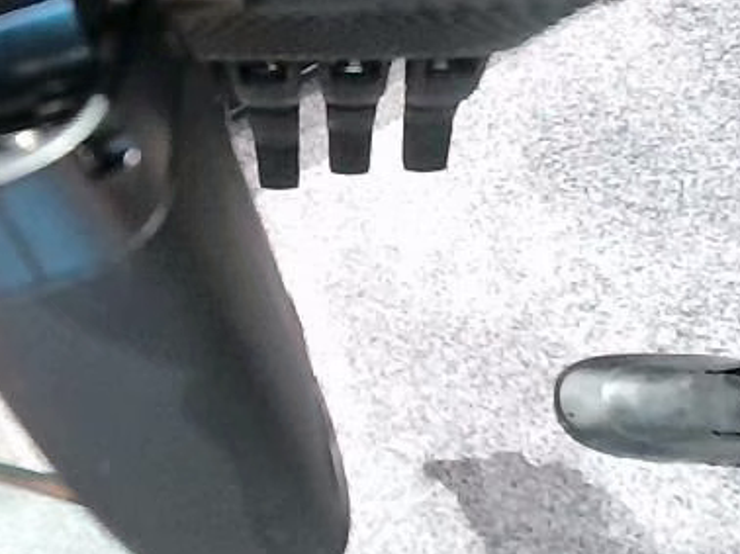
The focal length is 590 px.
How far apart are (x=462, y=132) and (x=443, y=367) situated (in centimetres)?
20.7

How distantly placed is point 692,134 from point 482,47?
50.6 centimetres

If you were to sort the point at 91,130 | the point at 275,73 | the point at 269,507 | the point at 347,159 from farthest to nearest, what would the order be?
the point at 347,159 → the point at 275,73 → the point at 269,507 → the point at 91,130

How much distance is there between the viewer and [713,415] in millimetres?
418

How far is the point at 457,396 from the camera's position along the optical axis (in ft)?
1.580

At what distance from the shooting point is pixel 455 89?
0.119m

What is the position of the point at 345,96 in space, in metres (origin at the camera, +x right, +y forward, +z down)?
(-0.005, 0.126, -0.039)

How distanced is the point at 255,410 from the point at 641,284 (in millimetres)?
466

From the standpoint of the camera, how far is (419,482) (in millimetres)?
471

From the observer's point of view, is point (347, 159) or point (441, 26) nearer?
point (441, 26)

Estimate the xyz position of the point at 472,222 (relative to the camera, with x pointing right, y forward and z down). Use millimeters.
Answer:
(85, 512, -48)

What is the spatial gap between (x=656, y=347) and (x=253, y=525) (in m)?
0.451

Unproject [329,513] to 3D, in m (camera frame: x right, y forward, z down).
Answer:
(-0.007, 0.095, 0.036)

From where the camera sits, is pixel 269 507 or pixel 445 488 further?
pixel 445 488

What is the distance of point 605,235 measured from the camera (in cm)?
49.5

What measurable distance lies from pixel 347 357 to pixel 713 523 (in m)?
0.269

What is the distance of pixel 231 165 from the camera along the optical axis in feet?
0.215

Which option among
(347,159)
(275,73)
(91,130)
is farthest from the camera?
(347,159)

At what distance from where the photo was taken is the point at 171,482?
74mm

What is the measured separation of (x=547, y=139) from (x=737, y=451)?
261mm

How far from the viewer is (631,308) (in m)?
0.482

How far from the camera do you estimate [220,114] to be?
0.064 m
